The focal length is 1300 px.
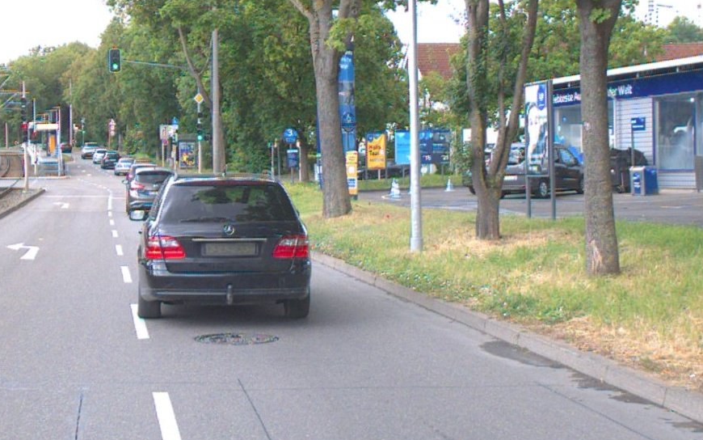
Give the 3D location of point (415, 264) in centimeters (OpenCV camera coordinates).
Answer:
(86, 57, 1797)

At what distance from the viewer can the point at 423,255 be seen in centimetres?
1913

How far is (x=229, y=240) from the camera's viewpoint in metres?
12.3

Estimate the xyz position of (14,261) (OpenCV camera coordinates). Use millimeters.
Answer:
(-5573, 666, 21294)

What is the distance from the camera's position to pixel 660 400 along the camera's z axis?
8.99 m

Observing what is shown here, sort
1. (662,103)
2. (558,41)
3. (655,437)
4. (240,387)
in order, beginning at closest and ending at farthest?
(655,437) → (240,387) → (662,103) → (558,41)

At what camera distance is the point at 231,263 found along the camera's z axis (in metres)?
12.3

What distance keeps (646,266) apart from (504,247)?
4666 millimetres

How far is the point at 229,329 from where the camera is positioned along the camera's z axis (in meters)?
12.7

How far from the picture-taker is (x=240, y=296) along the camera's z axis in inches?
480

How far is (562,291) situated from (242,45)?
46.0 metres

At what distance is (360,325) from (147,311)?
215cm

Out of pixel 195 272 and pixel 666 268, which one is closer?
pixel 195 272

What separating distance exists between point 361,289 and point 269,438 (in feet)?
31.2

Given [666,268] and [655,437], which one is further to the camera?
[666,268]

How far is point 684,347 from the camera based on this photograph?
10.0m

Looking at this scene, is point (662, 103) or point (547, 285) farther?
point (662, 103)

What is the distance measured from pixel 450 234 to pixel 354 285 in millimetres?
4750

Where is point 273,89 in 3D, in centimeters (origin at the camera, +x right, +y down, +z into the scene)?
(-376, -601, 6273)

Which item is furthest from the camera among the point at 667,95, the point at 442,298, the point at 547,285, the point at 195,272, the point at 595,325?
the point at 667,95

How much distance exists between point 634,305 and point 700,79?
107 feet

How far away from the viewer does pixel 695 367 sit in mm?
9278

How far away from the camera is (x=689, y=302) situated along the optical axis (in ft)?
39.8
